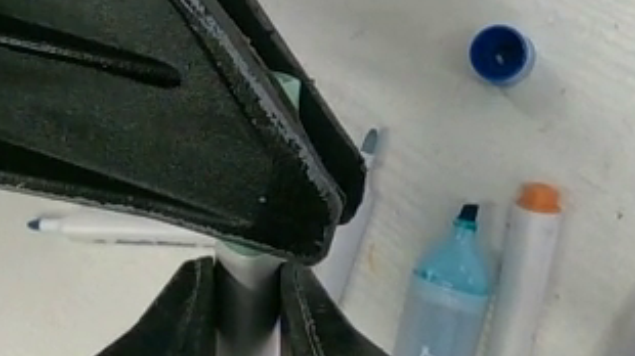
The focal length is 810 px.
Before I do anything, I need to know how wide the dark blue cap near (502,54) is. A grasp on the dark blue cap near (502,54) requires a jaw opening of about 0.7 inches.
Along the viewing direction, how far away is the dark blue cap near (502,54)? The dark blue cap near (502,54) has a depth from the camera of 8.4 inches.
